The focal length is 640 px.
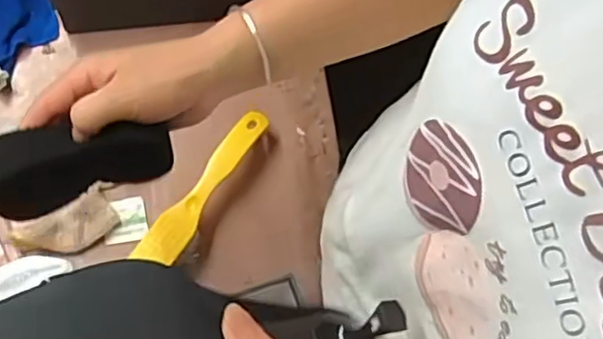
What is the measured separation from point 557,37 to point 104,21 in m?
0.532

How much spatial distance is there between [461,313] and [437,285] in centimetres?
2.1

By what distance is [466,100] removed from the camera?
298 mm

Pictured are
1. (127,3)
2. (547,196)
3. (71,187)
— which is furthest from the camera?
(127,3)

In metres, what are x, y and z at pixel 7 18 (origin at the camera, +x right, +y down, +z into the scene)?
(-0.326, -0.167, 0.663)

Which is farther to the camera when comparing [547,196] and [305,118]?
[305,118]

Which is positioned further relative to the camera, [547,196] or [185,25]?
[185,25]

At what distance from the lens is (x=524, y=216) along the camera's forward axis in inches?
10.97

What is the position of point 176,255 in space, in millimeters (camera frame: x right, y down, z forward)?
(-120, 81, 598)

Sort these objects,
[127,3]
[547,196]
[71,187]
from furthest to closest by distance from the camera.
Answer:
[127,3] → [71,187] → [547,196]

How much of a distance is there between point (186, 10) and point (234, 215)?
0.231 meters

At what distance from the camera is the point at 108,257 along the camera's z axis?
61.0cm

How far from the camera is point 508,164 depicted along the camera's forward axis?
282 millimetres

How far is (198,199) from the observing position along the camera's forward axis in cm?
61.7

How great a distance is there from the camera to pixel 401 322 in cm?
33.9

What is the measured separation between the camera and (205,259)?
0.612m

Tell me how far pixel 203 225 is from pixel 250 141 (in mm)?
94

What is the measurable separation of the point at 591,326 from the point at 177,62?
0.848 ft

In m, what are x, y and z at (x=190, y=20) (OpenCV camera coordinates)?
(-0.125, -0.166, 0.703)

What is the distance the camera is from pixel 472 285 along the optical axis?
31.1cm

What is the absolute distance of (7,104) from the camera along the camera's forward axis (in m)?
0.655

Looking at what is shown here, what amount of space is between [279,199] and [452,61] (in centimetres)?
36.5

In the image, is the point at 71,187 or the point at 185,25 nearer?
the point at 71,187
